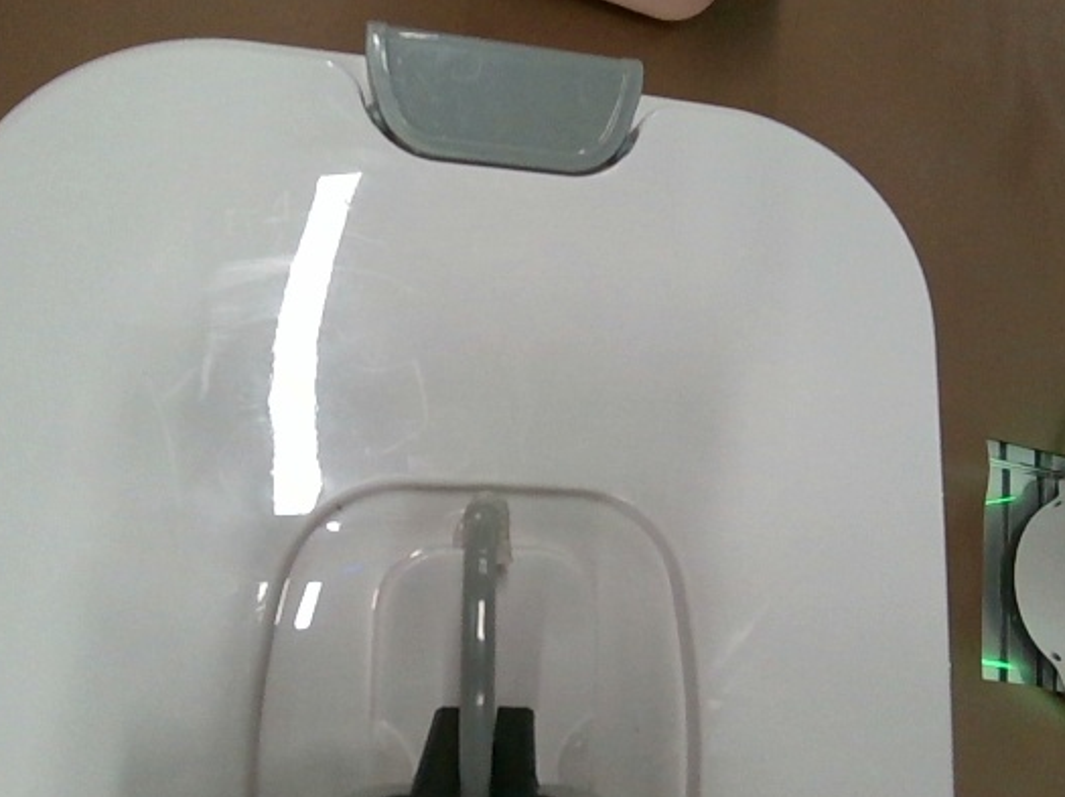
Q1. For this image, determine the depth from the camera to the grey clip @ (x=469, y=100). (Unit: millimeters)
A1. 180 millimeters

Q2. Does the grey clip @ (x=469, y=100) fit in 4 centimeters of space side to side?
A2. yes

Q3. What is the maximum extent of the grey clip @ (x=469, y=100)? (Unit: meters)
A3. 0.060 meters

